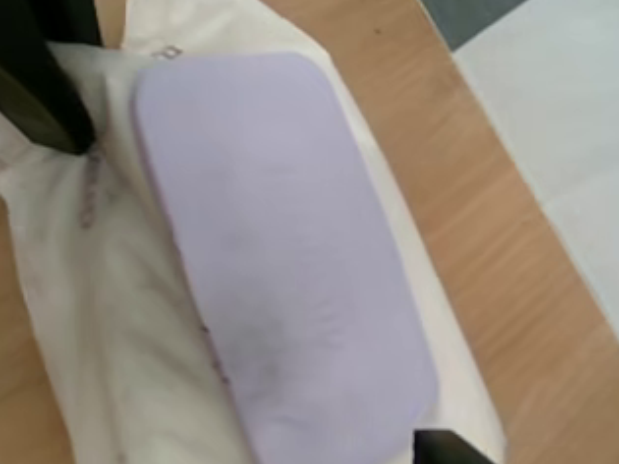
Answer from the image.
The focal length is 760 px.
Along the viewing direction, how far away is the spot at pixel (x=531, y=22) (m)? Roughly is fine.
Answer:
0.33 m or so.
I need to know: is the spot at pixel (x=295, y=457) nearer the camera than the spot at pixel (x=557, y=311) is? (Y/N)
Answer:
Y
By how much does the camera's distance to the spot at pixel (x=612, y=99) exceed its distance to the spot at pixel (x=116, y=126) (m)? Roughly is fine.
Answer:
Around 0.13 m deeper.
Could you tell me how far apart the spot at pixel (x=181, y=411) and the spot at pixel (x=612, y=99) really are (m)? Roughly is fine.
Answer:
Best guess: 0.23 m.
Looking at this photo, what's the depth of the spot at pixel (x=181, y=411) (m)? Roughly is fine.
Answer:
0.18 m from the camera.
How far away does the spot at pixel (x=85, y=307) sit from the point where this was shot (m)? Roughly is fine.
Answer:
About 0.19 m from the camera.
